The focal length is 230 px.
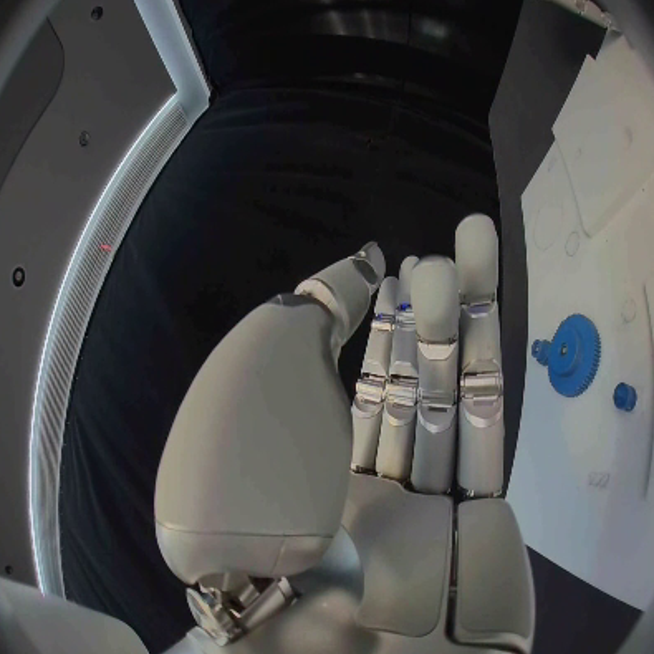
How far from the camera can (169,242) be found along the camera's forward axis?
79.1 cm

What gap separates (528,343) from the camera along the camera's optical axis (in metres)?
0.222

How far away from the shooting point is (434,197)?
666 mm

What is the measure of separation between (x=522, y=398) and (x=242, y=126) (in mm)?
1346

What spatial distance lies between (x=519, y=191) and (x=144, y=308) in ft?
3.775

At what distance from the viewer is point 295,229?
710mm

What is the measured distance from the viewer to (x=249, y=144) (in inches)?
35.01

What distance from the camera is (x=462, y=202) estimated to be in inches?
25.37

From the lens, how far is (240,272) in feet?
2.281

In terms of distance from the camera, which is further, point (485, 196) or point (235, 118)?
point (235, 118)

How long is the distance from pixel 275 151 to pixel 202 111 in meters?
0.855

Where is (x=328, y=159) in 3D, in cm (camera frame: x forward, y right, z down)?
(78.1, 0.4, -51.4)

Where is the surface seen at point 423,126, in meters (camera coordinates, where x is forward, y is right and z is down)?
(0.771, 0.400, -0.690)

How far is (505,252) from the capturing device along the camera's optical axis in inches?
13.33

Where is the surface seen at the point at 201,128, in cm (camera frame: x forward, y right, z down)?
(103.7, -74.9, -95.6)

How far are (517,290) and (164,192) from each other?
1377mm

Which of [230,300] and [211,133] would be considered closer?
[230,300]

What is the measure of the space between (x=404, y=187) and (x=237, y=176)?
0.664 metres

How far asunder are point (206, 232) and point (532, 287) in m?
0.949

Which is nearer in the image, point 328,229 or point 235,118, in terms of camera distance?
point 328,229

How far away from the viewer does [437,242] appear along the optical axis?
2.041 feet
